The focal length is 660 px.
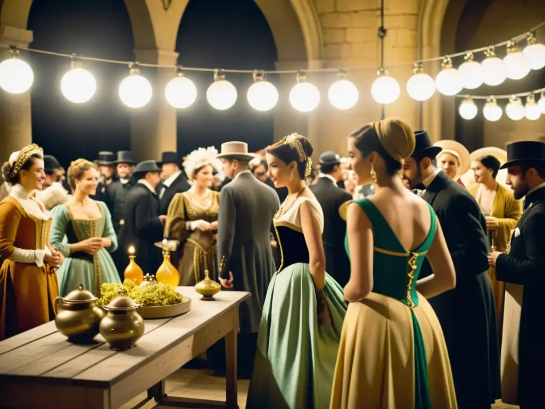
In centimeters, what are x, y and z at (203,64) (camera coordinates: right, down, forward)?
(-117, -237, 1126)

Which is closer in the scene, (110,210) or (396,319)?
(396,319)

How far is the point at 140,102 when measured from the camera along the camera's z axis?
5.54 m

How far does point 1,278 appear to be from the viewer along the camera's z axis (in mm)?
4375

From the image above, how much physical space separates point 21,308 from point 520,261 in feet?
10.3

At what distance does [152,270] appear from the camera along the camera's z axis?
689 centimetres

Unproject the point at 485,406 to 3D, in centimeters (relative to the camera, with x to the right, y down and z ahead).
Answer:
(121, 115, 376)

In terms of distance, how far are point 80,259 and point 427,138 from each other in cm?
288

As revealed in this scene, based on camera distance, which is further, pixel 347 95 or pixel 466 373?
pixel 347 95

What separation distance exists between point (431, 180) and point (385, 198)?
45.1 inches

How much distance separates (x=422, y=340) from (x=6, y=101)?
5.05 meters

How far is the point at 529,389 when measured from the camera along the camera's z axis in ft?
12.8

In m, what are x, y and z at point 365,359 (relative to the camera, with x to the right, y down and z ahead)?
(0.38, 0.63, 2.69)

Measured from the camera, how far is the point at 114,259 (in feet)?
23.4

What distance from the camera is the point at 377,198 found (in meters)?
2.74

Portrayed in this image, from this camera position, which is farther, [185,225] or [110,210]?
[110,210]

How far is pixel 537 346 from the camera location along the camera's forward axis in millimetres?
3867

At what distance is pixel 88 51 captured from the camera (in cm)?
1075

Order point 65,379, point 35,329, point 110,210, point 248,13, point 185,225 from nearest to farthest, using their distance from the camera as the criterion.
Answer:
point 65,379 → point 35,329 → point 185,225 → point 110,210 → point 248,13

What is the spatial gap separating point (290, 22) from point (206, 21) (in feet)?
7.48

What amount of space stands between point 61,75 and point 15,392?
29.0 ft

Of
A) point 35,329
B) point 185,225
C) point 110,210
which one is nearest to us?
point 35,329

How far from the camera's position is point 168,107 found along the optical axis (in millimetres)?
8438
